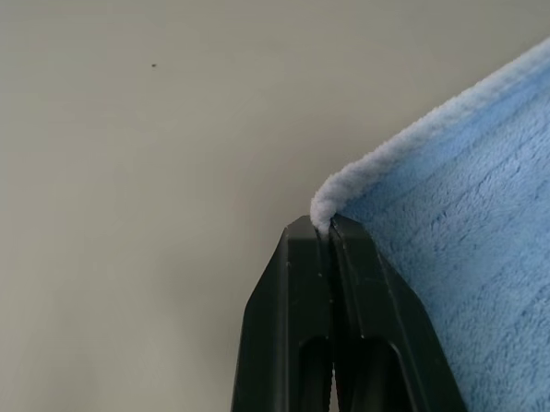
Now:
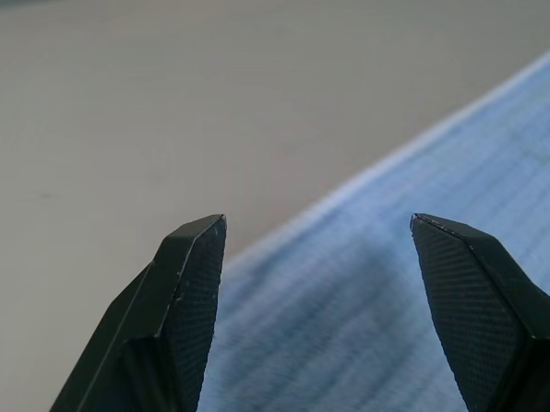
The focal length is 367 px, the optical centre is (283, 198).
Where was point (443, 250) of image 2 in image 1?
on the gripper
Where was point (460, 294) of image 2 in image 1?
on the gripper
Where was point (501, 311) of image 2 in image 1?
on the gripper
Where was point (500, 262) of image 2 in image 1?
on the gripper
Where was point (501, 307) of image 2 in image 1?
on the gripper
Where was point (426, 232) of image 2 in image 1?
on the gripper
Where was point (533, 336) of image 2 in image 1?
on the gripper
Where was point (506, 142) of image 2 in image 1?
out of view
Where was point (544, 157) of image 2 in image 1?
out of view
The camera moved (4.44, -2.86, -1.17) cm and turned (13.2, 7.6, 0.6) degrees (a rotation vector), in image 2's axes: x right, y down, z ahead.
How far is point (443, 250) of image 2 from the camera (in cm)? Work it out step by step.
In image 1: it moves with the camera, so can't triangulate
Estimated depth ≈ 8.6 cm
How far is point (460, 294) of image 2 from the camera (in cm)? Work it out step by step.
In image 1: it moves with the camera, so can't triangulate
Estimated depth ≈ 7.6 cm
